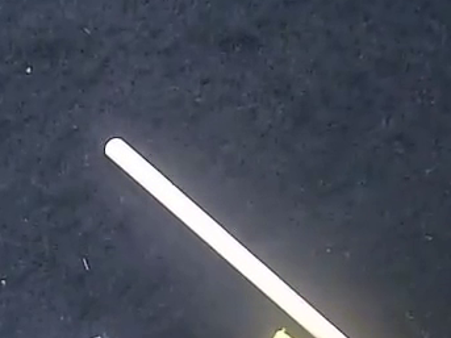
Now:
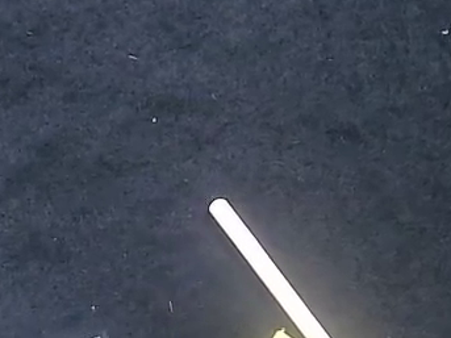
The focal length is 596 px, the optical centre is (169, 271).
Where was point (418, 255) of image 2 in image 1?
[345, 156]
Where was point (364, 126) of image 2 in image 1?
[260, 28]
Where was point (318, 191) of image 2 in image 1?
[222, 109]
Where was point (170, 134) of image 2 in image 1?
[48, 82]
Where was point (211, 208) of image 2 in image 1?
[107, 151]
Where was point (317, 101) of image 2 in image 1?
[203, 12]
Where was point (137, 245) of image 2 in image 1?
[36, 207]
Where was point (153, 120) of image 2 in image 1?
[27, 71]
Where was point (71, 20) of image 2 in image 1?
out of view
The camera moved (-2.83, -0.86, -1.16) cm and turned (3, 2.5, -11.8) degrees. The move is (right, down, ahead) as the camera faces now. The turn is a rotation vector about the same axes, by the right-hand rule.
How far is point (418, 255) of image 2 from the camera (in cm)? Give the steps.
In image 1: (345, 156)
Lens distortion: small
With the camera's turn undone = (345, 156) rotated by (-3, -2.5, 11.8) degrees = (332, 224)
Parallax in x = 332 - 418 = -86 px
Pixels from centre = 332 - 169 = 163 px
Depth = (focal length · move right - pixels from centre · move ahead) / parallax = (596 · (-2.83) - 163 · (-1.16)) / (-86) = (-1686.68 - (-189.08)) / (-86) = -1497.6 / (-86) = 17.4 cm
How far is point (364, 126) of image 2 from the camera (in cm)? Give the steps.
In image 1: (260, 28)
Lens distortion: small
With the camera's turn undone = (260, 28) rotated by (-3, -2.5, 11.8) degrees = (276, 85)
Parallax in x = 276 - 364 = -88 px
Pixels from centre = 276 - 169 = 107 px
Depth = (focal length · move right - pixels from centre · move ahead) / parallax = (596 · (-2.83) - 107 · (-1.16)) / (-88) = (-1686.68 - (-124.12)) / (-88) = -1562.56 / (-88) = 17.8 cm
